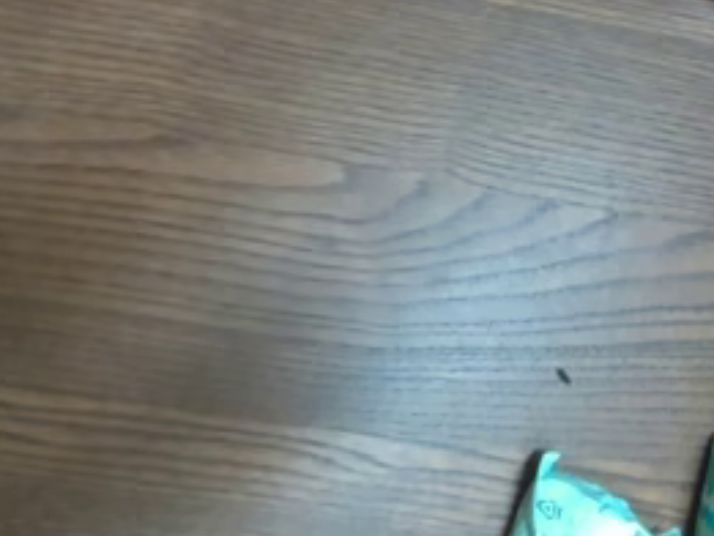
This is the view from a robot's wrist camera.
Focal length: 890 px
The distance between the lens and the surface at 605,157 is 42.5 cm.
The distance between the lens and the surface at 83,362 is 40.1 cm.
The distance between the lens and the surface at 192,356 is 40.5 cm.
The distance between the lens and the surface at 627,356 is 42.0 cm.
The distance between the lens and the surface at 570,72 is 42.6 cm.
